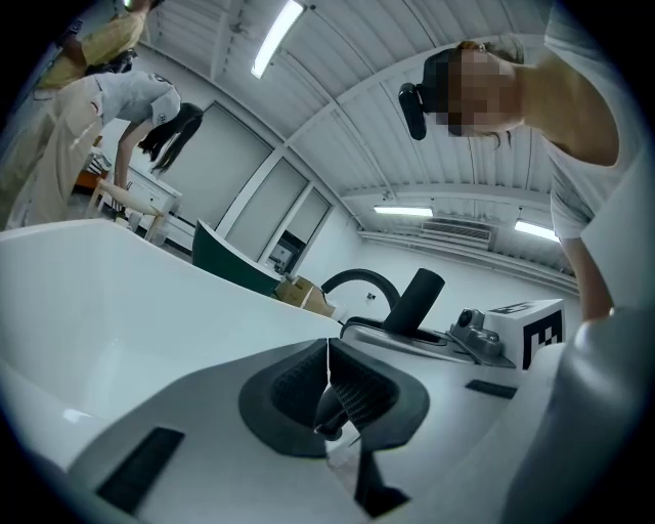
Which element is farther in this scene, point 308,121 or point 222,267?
point 308,121

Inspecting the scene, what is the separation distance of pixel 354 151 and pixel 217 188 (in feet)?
8.262

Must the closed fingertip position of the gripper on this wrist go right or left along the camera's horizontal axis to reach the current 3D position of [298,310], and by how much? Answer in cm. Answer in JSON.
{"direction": "left", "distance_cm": 18.7}

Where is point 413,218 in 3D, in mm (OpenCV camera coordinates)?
(1890, -968, 3018)

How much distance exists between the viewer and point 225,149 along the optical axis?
2.156 meters

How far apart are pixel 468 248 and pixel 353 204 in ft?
9.028

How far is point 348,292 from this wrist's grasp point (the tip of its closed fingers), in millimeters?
4124

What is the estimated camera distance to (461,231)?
2193mm

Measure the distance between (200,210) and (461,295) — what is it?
16.749ft

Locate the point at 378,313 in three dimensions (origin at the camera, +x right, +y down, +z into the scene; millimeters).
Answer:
(1187, 1166, 3366)

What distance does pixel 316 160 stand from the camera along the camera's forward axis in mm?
2938

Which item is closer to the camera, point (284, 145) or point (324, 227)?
point (284, 145)

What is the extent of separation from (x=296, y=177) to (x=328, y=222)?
4.256 ft

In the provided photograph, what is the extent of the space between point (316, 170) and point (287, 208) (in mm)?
1041

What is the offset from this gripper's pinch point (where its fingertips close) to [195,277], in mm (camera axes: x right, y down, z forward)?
(-553, 8, 424)

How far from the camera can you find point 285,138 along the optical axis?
2.424 metres

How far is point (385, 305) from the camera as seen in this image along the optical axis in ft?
10.943

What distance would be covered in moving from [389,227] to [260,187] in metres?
3.259

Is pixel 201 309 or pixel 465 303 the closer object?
pixel 201 309

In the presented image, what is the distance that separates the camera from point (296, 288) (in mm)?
2677

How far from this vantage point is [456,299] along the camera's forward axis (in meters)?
2.423

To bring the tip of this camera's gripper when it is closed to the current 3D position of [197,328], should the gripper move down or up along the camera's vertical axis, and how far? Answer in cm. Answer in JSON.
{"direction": "down", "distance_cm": 23.1}

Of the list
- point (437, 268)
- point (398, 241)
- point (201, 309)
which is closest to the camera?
point (201, 309)

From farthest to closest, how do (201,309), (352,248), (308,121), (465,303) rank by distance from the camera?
(352,248), (465,303), (308,121), (201,309)

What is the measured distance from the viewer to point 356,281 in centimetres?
409.3

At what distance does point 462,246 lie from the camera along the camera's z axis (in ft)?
7.621

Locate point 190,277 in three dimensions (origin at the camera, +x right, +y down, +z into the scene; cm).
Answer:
(-55.7, 6.1, 51.5)
